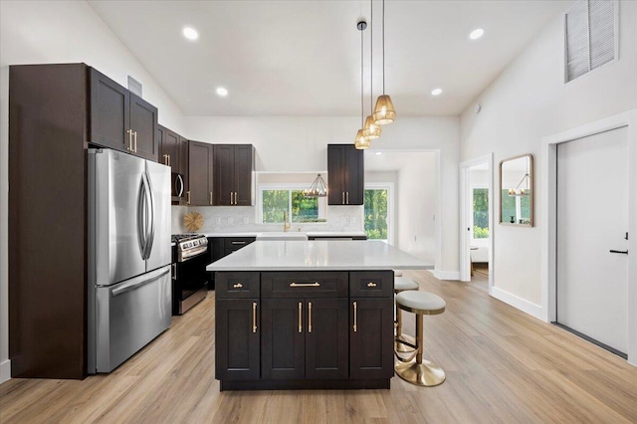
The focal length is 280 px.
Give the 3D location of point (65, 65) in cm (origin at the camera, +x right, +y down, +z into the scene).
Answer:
(-198, -115, 219)

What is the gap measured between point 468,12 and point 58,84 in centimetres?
406

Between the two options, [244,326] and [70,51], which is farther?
[70,51]

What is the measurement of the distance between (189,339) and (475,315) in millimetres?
3410

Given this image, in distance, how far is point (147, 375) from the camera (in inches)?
89.0

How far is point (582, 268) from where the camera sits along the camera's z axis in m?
3.03

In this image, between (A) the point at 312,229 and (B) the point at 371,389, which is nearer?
(B) the point at 371,389

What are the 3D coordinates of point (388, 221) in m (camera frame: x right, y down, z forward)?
(2.10, 0.28, 8.37)

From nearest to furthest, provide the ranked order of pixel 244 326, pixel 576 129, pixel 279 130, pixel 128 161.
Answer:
pixel 244 326 < pixel 128 161 < pixel 576 129 < pixel 279 130

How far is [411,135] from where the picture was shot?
5320mm

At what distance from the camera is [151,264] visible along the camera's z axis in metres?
2.74

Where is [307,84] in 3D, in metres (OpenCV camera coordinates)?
(-0.18, -2.00, 4.39)

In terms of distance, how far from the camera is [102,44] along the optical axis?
3184mm

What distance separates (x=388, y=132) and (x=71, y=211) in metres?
4.74

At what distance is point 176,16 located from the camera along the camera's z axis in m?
3.19

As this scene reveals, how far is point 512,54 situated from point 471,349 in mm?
3813

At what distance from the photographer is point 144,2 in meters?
3.00

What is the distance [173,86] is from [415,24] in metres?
3.60

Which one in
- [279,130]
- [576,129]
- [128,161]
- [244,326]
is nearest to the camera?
[244,326]

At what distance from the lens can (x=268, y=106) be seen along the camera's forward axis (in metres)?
4.97

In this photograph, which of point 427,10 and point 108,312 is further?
point 427,10

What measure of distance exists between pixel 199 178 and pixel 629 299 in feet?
17.5

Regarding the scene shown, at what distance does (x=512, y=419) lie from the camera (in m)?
1.76
